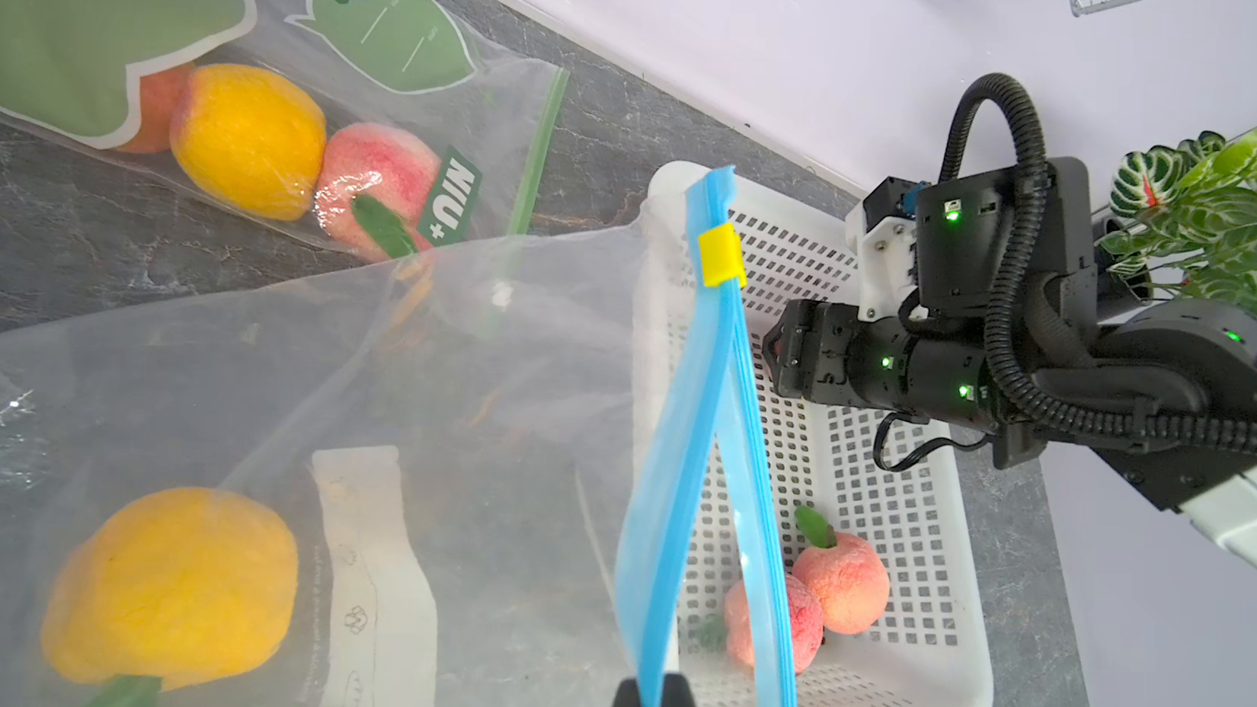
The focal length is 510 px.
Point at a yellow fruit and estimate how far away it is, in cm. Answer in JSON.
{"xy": [248, 128], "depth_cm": 26.1}
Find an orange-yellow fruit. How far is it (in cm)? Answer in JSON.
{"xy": [842, 572], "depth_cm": 36.8}
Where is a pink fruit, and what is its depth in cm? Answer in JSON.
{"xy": [381, 163], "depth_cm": 28.7}
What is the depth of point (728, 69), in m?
0.541
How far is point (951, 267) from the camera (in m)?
0.248
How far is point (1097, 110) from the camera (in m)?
0.564
